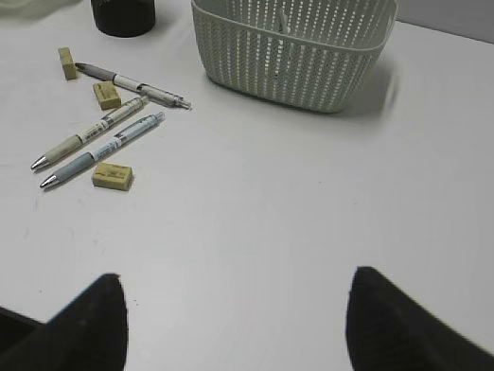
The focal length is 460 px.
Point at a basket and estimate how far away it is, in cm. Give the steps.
Location: (295, 43)
Endpoints: (201, 56), (379, 56)
Size in the image = 379 - 201 = 178 px
Real size ~ 18.8 cm
Distance from the camera = focal length * real size / size in the image = 460 * 18.8 / 178 = 48.6 cm
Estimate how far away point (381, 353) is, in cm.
9.9
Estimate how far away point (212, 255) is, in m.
0.394
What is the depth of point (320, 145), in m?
0.486
